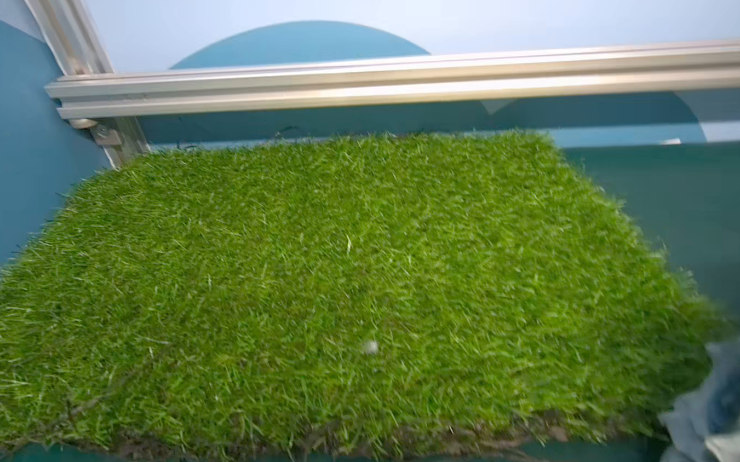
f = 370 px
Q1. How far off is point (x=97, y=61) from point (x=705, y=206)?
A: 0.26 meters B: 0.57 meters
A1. B

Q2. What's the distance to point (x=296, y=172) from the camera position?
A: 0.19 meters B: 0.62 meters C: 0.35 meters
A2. C

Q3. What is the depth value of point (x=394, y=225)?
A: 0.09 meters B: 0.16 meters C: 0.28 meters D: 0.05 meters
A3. C

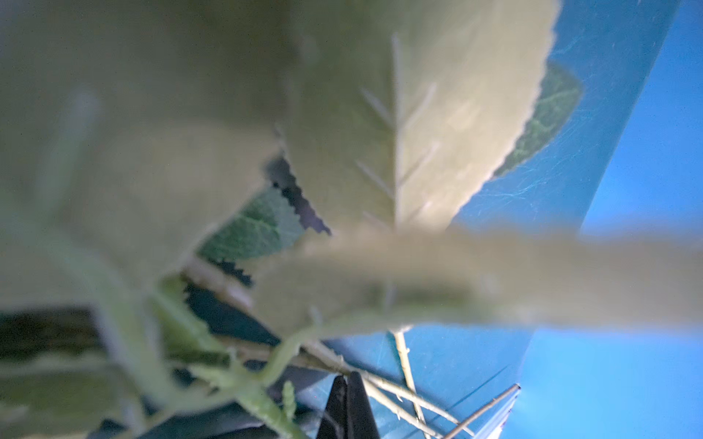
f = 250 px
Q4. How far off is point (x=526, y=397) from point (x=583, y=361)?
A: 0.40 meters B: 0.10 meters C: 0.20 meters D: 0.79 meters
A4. B

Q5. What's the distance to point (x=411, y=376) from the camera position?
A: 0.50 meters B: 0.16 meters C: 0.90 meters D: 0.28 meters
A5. B

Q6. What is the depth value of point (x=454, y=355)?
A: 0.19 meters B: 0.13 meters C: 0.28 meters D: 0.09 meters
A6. A

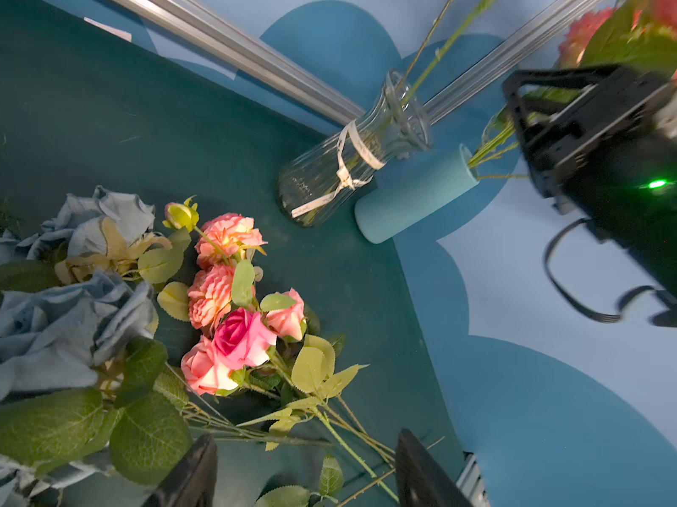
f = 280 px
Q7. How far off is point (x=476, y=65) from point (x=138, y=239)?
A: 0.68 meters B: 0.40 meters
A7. A

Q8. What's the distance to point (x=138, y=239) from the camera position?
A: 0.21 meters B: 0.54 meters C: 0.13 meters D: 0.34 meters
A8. A

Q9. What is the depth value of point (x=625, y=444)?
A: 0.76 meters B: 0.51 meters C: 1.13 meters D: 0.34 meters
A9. B

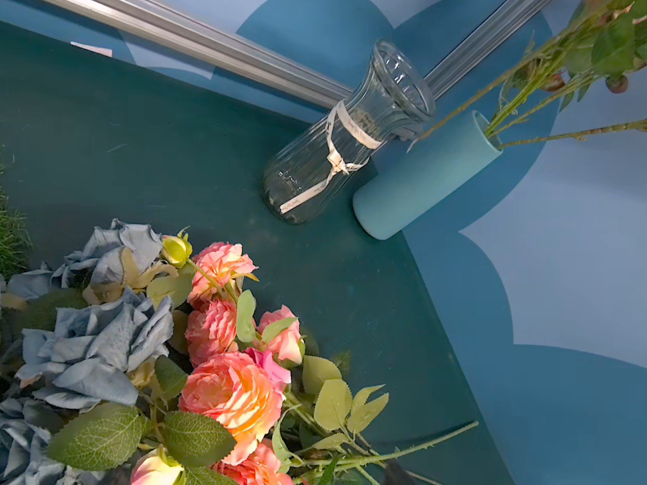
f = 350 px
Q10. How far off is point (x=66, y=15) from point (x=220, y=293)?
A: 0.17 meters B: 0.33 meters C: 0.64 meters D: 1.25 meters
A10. B

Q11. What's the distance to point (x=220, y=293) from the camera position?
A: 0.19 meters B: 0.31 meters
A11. B

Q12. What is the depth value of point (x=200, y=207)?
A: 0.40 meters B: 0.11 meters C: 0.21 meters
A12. A

